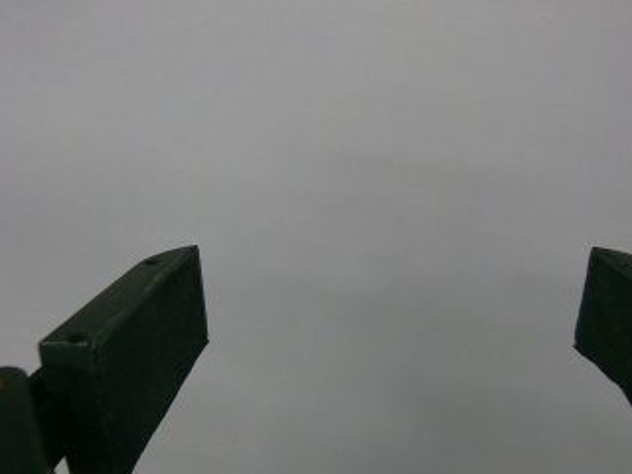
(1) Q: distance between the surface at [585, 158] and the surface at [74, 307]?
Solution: 22.5 centimeters.
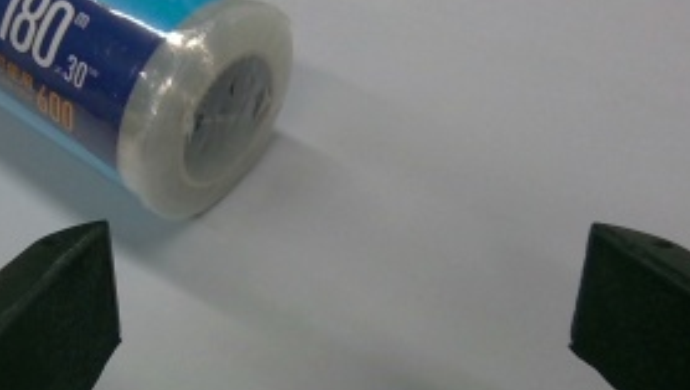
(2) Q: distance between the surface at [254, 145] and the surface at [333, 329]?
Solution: 5.7 centimeters.
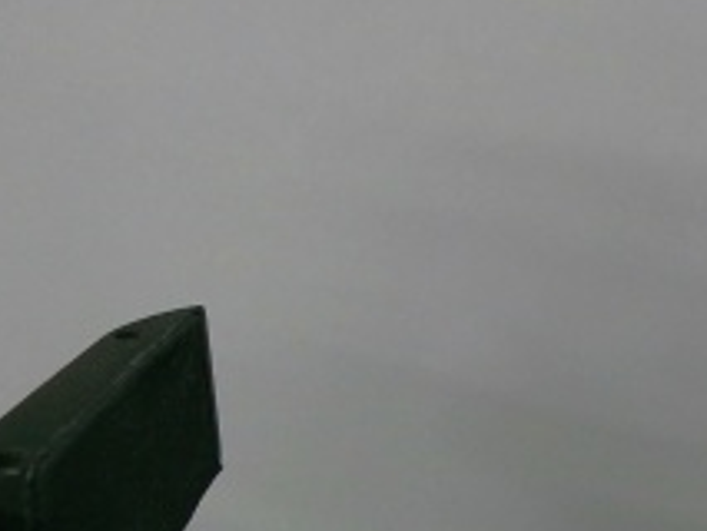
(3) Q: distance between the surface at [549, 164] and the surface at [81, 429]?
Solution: 14.5 centimeters.
